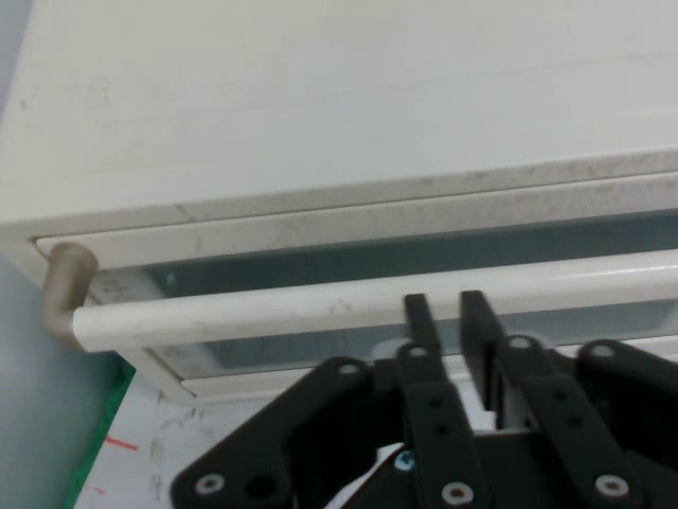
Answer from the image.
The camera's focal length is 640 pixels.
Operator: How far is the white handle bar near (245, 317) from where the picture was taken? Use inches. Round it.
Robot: 11
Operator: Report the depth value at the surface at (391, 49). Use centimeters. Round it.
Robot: 31
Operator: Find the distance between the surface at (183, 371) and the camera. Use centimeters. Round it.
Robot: 51
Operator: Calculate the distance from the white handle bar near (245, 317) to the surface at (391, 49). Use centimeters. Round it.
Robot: 15
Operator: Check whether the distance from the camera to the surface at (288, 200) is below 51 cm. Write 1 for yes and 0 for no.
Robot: 1
